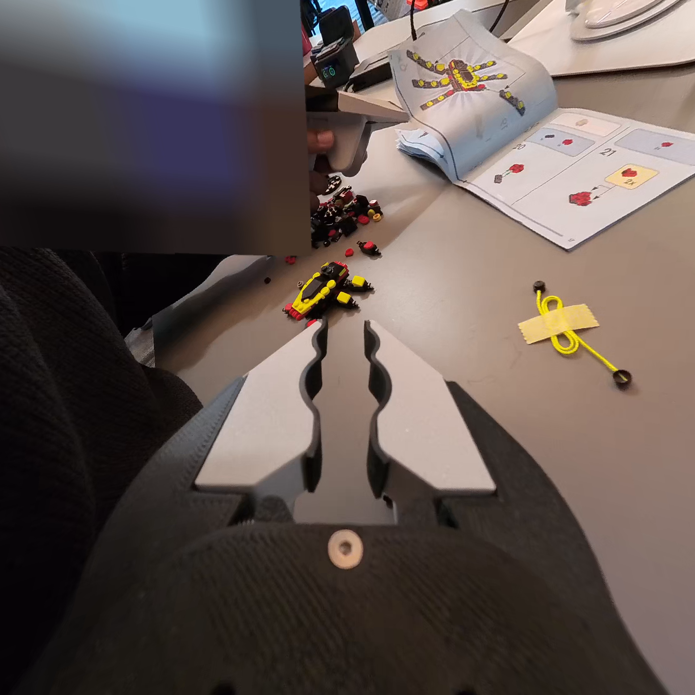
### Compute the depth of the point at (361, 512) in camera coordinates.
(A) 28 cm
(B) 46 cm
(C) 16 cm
C

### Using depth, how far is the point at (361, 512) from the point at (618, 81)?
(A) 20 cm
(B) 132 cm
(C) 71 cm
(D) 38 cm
D

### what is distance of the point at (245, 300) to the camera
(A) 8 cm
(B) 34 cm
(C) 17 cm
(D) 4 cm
B

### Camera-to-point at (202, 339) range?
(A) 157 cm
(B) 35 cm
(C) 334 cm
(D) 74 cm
B

